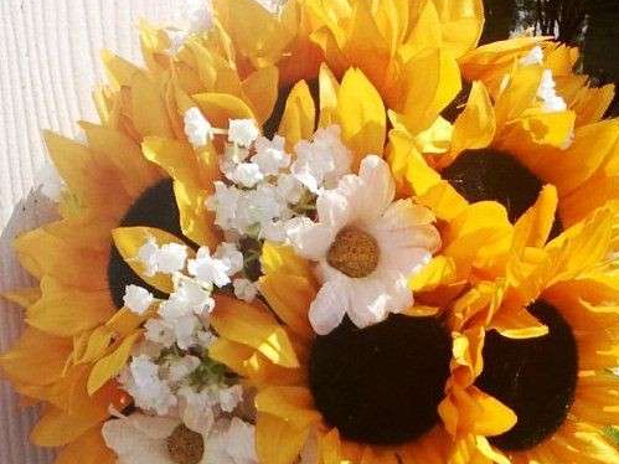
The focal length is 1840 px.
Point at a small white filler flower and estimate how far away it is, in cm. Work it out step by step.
Location: (364, 248)
Endpoints: (326, 334), (385, 163)
Size in the image = sqrt((385 - 326)^2 + (334 - 163)^2) = 181 px
Actual size ≈ 6.0 cm
Distance from the camera = focal length * actual size / size in the image = 1840 * 6.0 / 181 = 61.0 cm
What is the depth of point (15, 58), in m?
0.652
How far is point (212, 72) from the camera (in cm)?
63.1
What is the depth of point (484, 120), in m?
0.626
